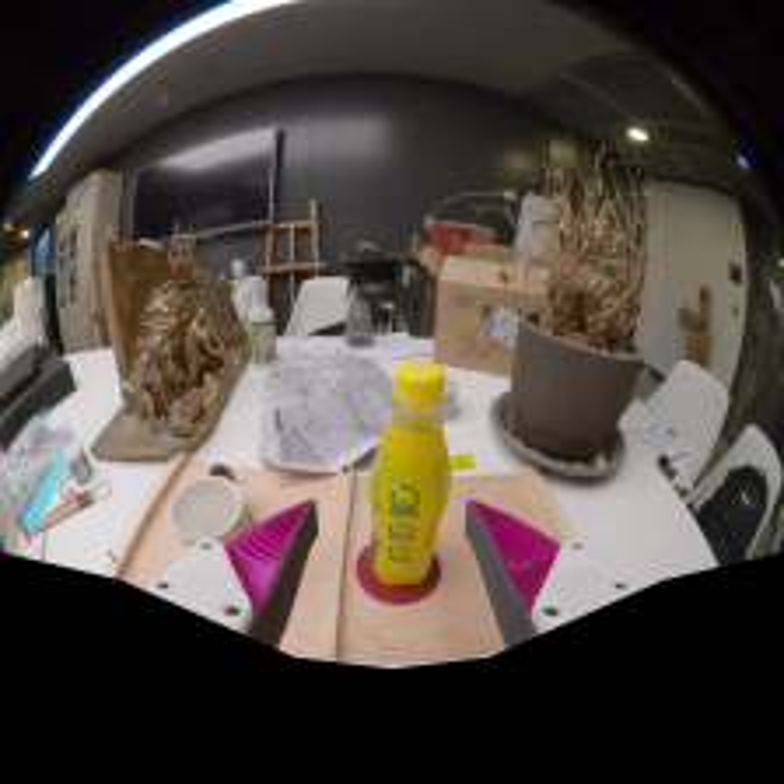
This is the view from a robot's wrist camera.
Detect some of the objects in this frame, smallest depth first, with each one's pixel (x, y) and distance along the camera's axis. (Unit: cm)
- yellow bottle: [411, 470]; 19.3 cm
- wooden tray: [334, 617]; 22.0 cm
- red round coaster: [400, 593]; 26.1 cm
- white cup: [208, 505]; 27.4 cm
- gray plant pot: [568, 400]; 37.9 cm
- bronze sculpture: [183, 344]; 52.5 cm
- cardboard box: [470, 292]; 67.8 cm
- white chair: [323, 299]; 168.5 cm
- cardboard box: [446, 236]; 174.6 cm
- wooden easel: [292, 267]; 210.6 cm

